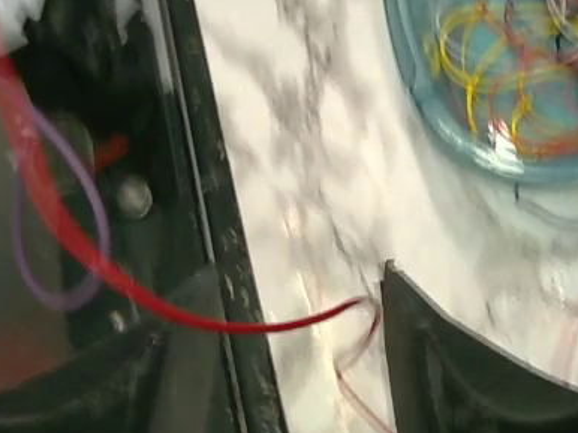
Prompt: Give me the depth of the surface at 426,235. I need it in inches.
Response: 15.6 in

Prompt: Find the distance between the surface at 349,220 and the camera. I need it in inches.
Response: 16.5 in

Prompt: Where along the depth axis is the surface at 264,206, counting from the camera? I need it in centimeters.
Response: 44.9 cm

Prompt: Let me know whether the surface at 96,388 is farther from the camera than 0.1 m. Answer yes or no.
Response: No

